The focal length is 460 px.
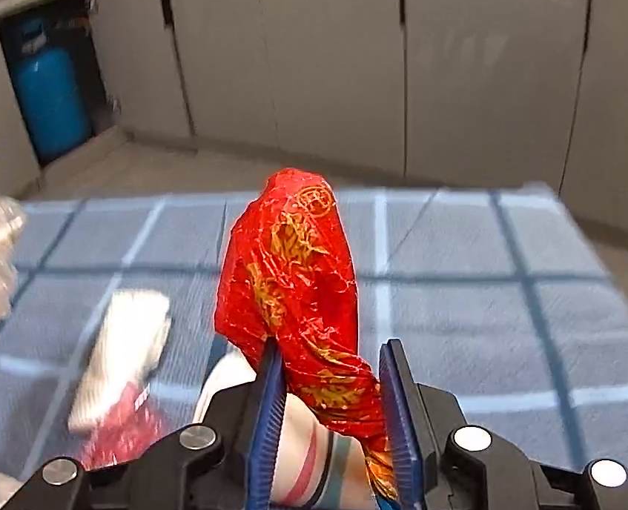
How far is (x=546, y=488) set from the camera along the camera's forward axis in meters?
0.066

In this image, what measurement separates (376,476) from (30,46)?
6.443 ft

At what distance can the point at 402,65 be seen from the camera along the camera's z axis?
1047 millimetres

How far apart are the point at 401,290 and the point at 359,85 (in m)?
0.957

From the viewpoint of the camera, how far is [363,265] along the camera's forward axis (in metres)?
0.338

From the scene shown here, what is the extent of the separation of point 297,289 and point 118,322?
0.203 metres

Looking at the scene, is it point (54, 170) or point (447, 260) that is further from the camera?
point (54, 170)

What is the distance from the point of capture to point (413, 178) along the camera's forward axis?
1.236 metres

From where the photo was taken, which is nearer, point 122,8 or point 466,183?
point 466,183

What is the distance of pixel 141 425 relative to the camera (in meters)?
0.213

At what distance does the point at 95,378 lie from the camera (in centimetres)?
24.7

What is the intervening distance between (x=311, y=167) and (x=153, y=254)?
3.561 ft

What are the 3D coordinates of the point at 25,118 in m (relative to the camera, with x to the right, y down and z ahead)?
(-1.164, -0.536, 1.515)

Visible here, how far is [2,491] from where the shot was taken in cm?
19.3

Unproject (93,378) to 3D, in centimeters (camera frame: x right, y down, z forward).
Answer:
(-13.4, 7.5, 24.8)

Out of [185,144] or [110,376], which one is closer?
[110,376]

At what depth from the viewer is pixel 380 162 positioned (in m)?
1.261

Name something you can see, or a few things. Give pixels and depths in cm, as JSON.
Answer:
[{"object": "red snack wrapper", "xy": [299, 265], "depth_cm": 12.1}]
